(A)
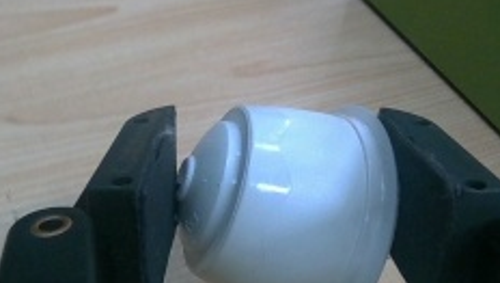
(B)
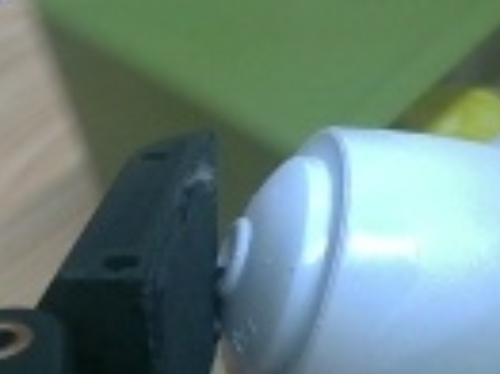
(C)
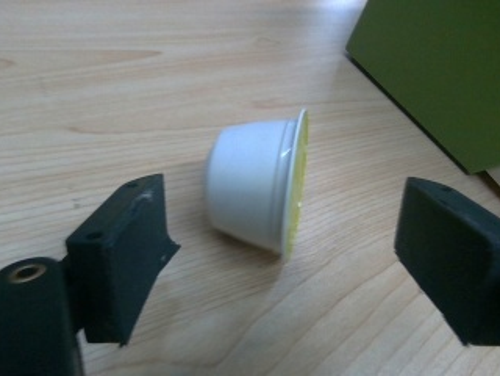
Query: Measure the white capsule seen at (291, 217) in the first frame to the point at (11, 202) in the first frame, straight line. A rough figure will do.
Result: 102mm
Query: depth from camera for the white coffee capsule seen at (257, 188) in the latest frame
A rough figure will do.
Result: 104mm
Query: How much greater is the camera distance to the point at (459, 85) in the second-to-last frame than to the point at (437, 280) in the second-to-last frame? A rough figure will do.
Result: 191mm
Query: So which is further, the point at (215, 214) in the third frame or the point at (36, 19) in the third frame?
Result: the point at (36, 19) in the third frame
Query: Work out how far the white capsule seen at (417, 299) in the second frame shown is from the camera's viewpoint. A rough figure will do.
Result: 83mm
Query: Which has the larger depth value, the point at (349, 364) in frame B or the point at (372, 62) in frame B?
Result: the point at (372, 62) in frame B
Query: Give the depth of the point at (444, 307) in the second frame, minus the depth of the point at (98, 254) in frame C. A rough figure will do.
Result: 20mm
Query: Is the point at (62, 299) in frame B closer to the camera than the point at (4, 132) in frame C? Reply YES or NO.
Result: YES
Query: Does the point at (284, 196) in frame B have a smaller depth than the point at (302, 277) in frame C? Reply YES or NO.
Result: YES
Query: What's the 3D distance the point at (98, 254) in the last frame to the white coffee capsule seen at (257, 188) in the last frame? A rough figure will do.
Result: 53mm
